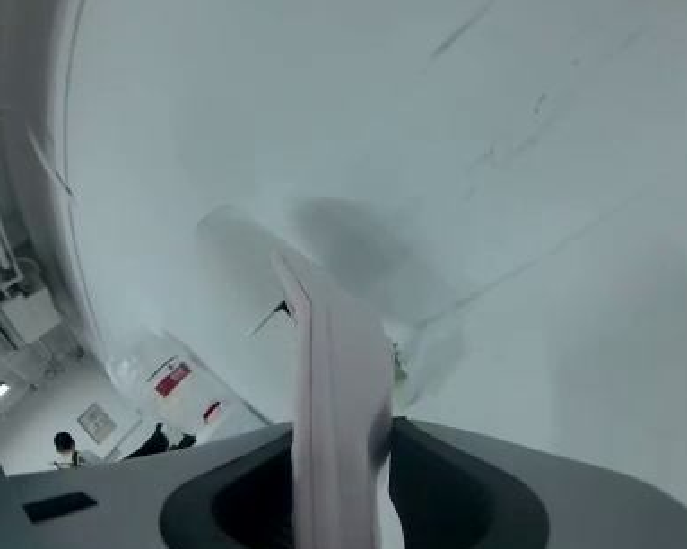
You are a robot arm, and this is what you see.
(1) Say how far point (x=592, y=257) is from point (x=512, y=51). (Unit: inches)
Solution: 10.5 inches
(2) Say how far point (x=476, y=255) is from point (x=458, y=191). (Unit: inches)
Solution: 4.0 inches
(3) Say how far point (x=436, y=255) is from point (x=158, y=169). (Unit: inches)
Solution: 27.5 inches
(4) Along the viewing direction, how far away is point (x=158, y=169) (inches)?
Solution: 24.0 inches
(5) In terms of distance to the camera, which is greater: point (x=458, y=191) or point (x=194, y=94)?
Solution: point (x=194, y=94)
(6) From the viewpoint of this shot, is point (x=512, y=51) under 20 inches away? (yes/no)
Solution: yes
